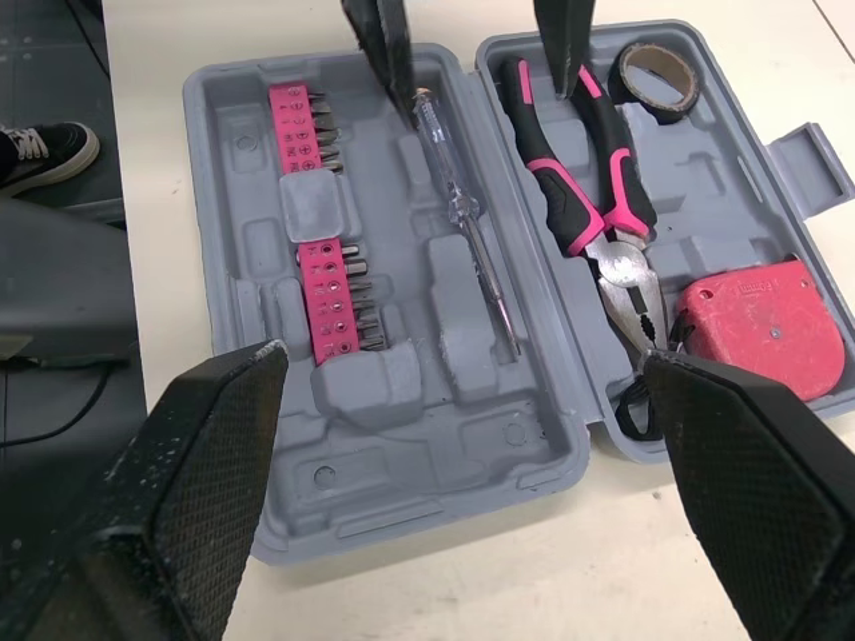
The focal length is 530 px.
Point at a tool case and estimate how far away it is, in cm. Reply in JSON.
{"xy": [432, 430], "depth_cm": 18.5}
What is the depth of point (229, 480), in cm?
7.1
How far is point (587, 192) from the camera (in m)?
0.230
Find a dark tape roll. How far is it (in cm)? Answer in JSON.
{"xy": [660, 60], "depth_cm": 25.5}
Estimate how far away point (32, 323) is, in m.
0.295
